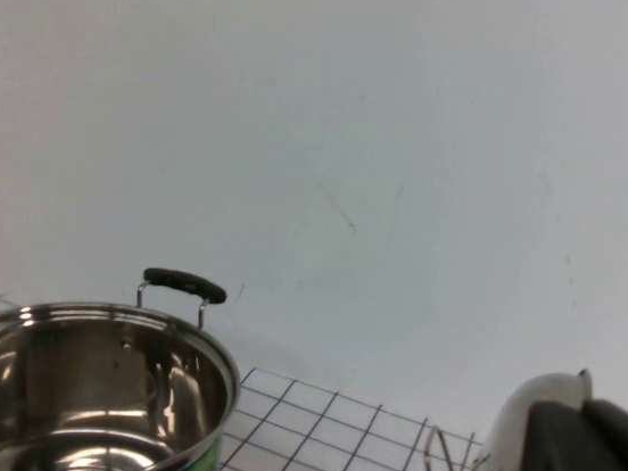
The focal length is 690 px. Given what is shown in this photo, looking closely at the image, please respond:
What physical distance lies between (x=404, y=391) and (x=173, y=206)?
0.306 meters

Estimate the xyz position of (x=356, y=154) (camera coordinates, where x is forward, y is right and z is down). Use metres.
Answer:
(0.631, 0.039, -0.074)

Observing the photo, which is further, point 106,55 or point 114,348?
point 106,55

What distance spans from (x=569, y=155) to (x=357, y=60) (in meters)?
0.192

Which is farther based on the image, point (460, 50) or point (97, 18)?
point (97, 18)

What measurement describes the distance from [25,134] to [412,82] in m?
0.423

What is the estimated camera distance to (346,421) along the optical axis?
0.699 metres

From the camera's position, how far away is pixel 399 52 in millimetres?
588

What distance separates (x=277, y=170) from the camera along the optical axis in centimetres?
66.2

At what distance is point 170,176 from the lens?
0.705 m

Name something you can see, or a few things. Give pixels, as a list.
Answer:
- lid (506, 446)
- rack wires (429, 462)

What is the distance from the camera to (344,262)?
2.205 ft

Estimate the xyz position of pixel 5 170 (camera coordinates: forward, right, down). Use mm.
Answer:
(775, -345, -73)

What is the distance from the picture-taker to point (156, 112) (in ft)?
2.244

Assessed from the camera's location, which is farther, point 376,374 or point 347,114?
point 376,374

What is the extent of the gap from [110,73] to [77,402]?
0.320 m

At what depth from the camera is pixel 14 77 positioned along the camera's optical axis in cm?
72.6

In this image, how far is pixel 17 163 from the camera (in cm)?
76.5
